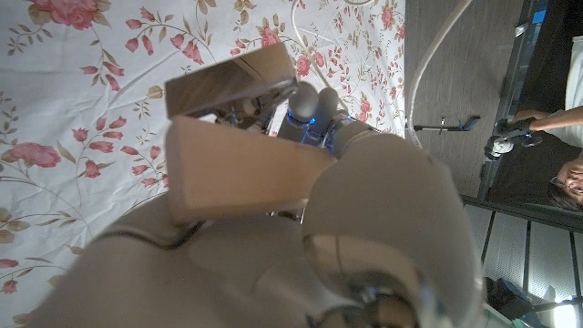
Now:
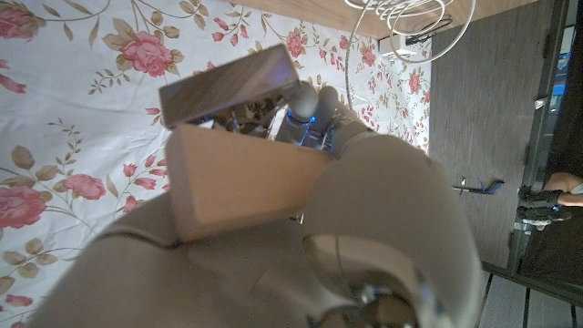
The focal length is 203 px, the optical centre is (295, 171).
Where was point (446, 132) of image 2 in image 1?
[428, 71]
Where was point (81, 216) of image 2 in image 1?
[42, 184]
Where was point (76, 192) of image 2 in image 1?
[29, 161]
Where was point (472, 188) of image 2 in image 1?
[450, 126]
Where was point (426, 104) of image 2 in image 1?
[401, 40]
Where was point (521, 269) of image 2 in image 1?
[489, 196]
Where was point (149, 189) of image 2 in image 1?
[108, 152]
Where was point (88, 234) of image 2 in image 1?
[55, 201]
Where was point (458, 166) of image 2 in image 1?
[439, 105]
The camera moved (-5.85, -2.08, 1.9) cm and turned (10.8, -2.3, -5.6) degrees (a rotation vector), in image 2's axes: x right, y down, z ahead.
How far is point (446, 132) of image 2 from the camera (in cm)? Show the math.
Match in image 1: (428, 71)
Lens distortion: small, but non-square pixels can throw off triangulation
Estimated depth ≈ 170.1 cm
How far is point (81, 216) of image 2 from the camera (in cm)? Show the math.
Match in image 1: (42, 184)
Lens distortion: small
With the camera's turn undone = (42, 184) rotated by (-10.8, 2.3, 5.6) degrees = (56, 198)
Parallax in x = 56 − 81 = -25 px
Pixels from centre = 56 − 295 = -239 px
Depth = (focal length × move right − pixels from centre × move ahead) / parallax = (203 × (-5.85) − (-239) × 1.9) / (-25) = (-1187.55 − (-454.1)) / (-25) = -733.45 / (-25) = 29.3 cm
